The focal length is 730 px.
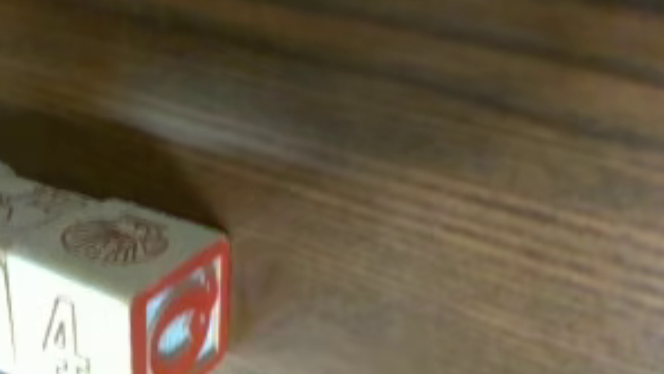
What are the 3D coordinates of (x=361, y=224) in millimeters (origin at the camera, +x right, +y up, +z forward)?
(5, -7, 132)

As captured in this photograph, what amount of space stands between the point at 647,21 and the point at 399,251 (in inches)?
2.13

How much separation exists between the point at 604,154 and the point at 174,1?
8.1 centimetres

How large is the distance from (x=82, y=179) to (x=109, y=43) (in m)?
0.033

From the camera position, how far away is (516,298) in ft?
0.403

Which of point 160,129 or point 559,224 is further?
point 160,129

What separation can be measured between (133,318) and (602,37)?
86mm

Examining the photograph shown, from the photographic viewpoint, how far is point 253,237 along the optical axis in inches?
5.67

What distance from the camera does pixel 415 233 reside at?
5.03 inches

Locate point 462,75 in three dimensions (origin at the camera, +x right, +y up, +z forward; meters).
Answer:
(0.020, 0.018, 0.116)

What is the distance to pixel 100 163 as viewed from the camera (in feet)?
0.517

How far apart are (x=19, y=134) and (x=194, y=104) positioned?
53mm

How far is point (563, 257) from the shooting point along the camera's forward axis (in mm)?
117

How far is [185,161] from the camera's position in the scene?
14.6 cm

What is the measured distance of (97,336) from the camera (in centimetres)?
12.6

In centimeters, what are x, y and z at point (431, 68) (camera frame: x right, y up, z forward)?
(1.6, 1.9, 11.8)

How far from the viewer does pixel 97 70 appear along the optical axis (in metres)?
0.150

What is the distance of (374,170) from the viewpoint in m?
0.128

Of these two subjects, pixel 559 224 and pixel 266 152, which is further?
pixel 266 152

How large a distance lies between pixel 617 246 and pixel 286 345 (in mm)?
67
